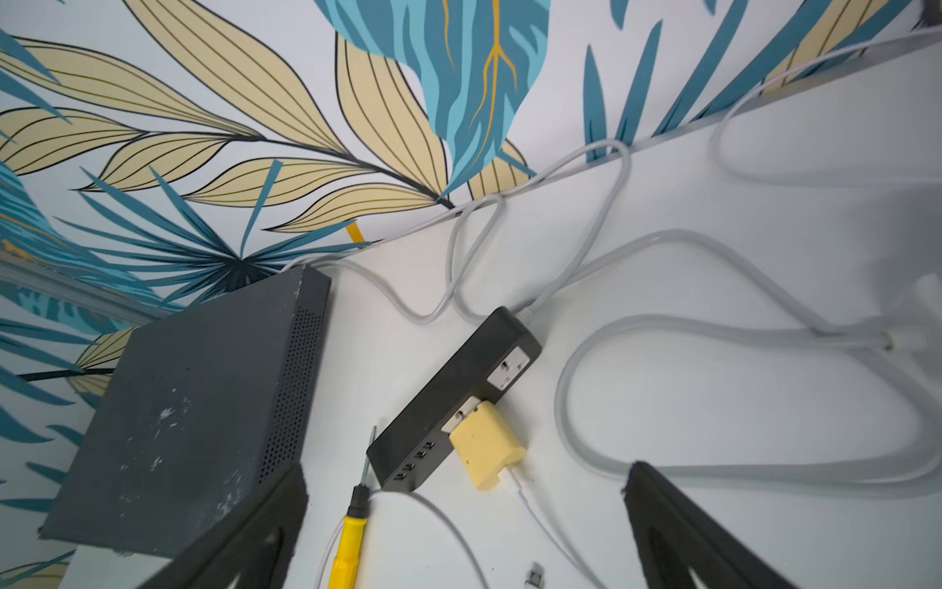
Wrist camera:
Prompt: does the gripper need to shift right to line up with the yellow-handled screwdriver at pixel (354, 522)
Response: no

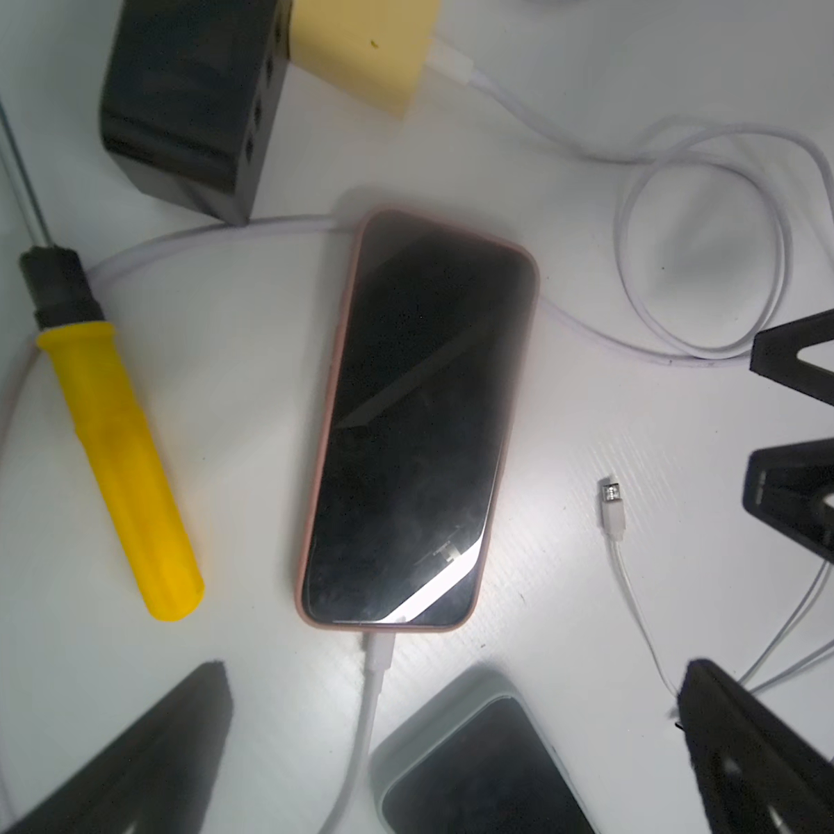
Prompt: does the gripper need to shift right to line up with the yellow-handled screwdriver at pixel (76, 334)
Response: no

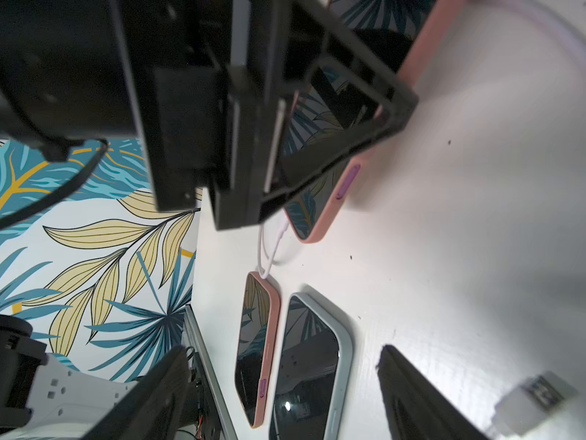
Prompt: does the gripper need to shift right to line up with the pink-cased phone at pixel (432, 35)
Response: yes

